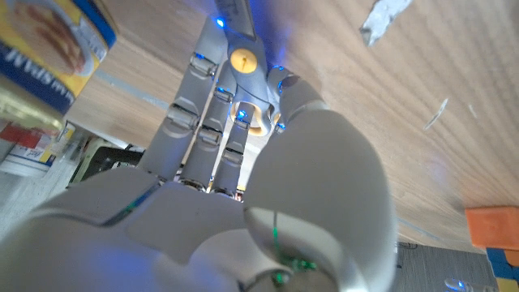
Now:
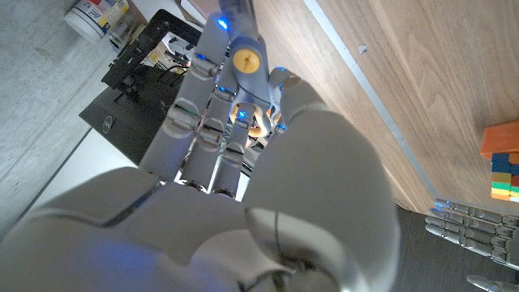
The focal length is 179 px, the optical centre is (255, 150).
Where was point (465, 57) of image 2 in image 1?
[421, 179]
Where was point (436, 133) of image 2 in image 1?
[417, 209]
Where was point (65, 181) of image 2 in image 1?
out of view
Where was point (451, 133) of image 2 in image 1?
[431, 210]
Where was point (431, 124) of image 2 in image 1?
[409, 205]
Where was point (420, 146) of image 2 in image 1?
[405, 214]
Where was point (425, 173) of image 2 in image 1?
[418, 226]
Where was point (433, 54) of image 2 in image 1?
[388, 176]
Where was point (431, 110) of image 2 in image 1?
[404, 199]
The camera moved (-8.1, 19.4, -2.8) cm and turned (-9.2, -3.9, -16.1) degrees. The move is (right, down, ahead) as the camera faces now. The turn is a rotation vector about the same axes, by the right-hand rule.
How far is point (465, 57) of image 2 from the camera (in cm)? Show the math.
Match in image 1: (421, 179)
Lens distortion: small, but non-square pixels can throw off triangulation
Depth ≈ 27.3 cm
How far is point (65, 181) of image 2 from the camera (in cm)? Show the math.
Match in image 1: out of view, so can't triangulate
Depth ≈ 174.6 cm
